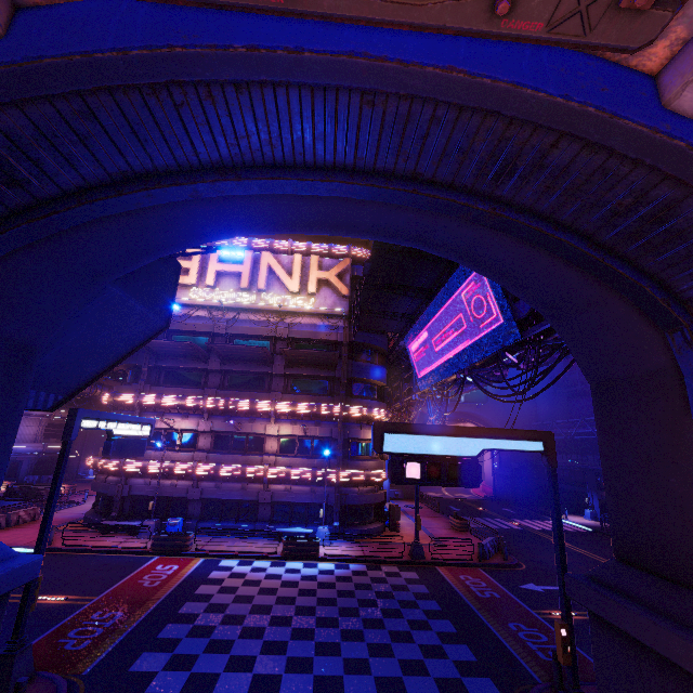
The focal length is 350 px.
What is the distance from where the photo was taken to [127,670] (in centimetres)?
1026

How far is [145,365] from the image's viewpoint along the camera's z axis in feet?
87.6

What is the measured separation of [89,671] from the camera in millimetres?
10125

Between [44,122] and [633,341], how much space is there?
35.3 ft

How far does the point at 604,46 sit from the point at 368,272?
1531cm

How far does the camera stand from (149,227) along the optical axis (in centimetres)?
778

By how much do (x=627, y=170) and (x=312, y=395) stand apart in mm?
24083

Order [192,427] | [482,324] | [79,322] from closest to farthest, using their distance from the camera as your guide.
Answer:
[79,322], [482,324], [192,427]

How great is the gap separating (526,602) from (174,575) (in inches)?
676

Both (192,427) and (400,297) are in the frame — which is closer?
(400,297)

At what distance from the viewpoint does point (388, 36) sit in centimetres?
437

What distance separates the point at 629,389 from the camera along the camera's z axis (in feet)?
24.6

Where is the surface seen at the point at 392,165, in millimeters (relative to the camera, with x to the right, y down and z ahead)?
(816, -3214, 6141)

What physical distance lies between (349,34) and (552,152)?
333 centimetres

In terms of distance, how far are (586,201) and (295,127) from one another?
193 inches

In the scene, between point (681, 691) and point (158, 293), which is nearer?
point (681, 691)

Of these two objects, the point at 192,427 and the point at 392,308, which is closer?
the point at 392,308

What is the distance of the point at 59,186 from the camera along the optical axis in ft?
18.6

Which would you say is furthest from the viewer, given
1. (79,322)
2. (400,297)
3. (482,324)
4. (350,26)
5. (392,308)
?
(392,308)

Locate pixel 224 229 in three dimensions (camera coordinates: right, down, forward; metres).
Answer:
(-3.05, -2.94, 8.66)

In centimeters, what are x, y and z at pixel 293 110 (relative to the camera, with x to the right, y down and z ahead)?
(-79, -356, 524)

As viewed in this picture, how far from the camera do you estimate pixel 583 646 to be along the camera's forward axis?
12820 millimetres

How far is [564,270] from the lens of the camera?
754cm
